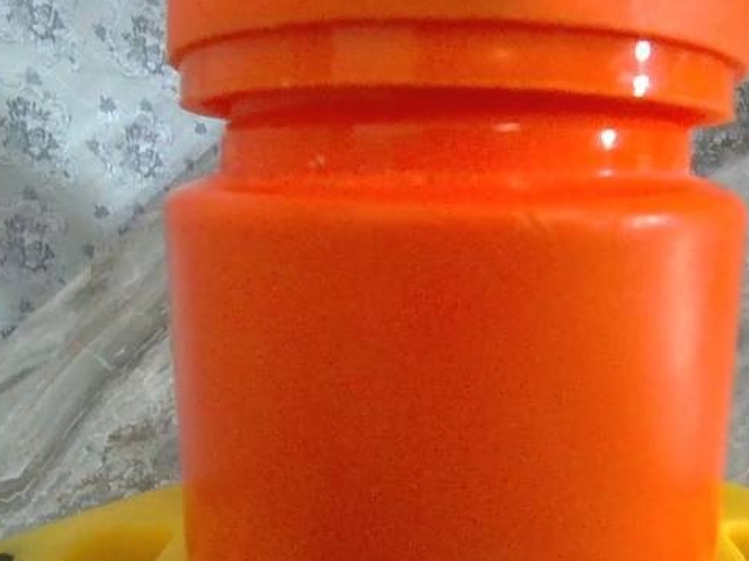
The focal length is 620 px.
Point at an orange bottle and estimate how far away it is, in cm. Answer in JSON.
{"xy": [458, 265], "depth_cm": 4.4}
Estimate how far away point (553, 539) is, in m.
0.048
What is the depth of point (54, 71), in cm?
45.3
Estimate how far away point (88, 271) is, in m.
0.479
